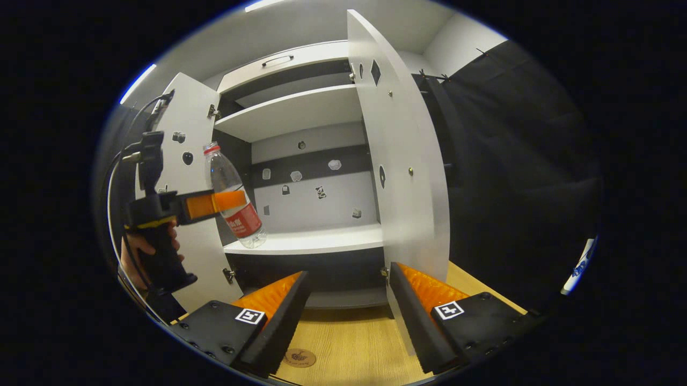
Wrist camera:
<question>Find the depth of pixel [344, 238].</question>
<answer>~48.5 cm.</answer>
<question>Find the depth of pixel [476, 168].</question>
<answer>~75.9 cm.</answer>
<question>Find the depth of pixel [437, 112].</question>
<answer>~82.5 cm.</answer>
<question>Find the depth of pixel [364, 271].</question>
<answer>~62.7 cm.</answer>
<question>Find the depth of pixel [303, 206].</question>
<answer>~75.3 cm.</answer>
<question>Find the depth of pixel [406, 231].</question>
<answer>~20.3 cm.</answer>
